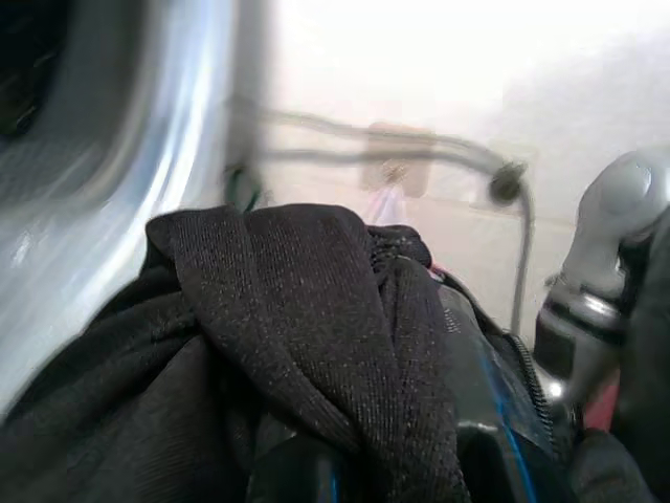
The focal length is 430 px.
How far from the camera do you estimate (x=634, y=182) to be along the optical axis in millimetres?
263

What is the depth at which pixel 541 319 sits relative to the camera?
290mm

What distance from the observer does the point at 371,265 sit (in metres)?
0.08

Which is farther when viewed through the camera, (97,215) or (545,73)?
(545,73)

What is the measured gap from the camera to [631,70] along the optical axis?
1.518 ft

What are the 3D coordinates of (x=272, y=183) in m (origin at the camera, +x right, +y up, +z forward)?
(-0.086, 0.086, 0.555)

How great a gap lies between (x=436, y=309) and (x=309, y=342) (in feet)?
0.07

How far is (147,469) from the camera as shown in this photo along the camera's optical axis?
0.06m

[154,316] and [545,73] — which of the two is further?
[545,73]

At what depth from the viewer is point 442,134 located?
1.718ft

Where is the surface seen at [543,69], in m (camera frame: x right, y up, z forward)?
(0.231, 0.204, 0.479)

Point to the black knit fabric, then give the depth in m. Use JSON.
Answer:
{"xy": [304, 324], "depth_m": 0.064}

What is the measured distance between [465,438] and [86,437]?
60 mm

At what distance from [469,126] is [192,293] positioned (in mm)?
504

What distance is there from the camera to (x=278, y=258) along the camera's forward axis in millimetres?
73

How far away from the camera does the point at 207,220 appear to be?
81 mm

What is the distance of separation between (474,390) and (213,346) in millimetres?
42

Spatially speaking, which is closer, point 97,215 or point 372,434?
point 372,434
